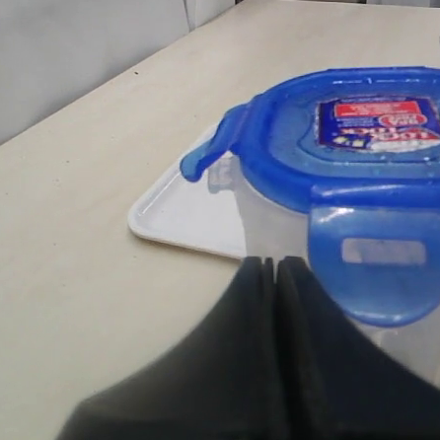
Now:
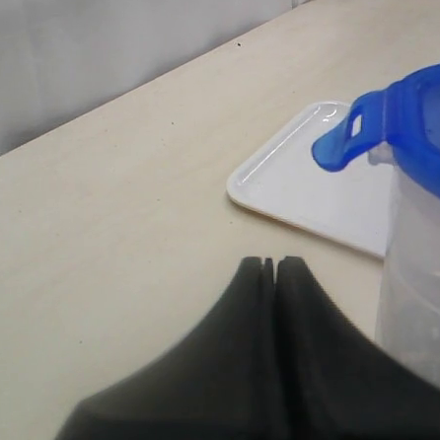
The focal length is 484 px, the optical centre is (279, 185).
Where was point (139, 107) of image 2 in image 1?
[31, 148]
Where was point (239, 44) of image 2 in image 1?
[136, 73]
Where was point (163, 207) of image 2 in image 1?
[59, 252]
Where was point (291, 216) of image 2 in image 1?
[196, 241]
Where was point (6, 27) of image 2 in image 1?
out of view
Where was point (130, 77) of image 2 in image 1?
[19, 118]
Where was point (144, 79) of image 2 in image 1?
[35, 119]
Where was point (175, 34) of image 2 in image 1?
[64, 69]
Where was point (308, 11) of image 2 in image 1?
[205, 33]
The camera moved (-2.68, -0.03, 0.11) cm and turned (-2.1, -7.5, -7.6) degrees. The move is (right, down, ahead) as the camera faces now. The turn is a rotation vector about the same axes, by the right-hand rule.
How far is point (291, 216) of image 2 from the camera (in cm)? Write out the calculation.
In image 1: (196, 241)
Lens distortion: small
Without the rotation = (196, 241) rotated by (2.1, 7.5, 7.6) degrees = (255, 215)
Disparity in x = 255 - 291 = -36 px
Pixels from centre = 255 - 279 = -24 px
Depth = (focal length * move right - pixels from centre * move ahead) / disparity = (484 * (-2.68) - (-24) * 0.11) / (-36) = (-1297.12 - (-2.64)) / (-36) = -1294.48 / (-36) = 36.0 cm
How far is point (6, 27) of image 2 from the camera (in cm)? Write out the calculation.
In image 1: out of view, so can't triangulate
Estimated depth: about 42.5 cm
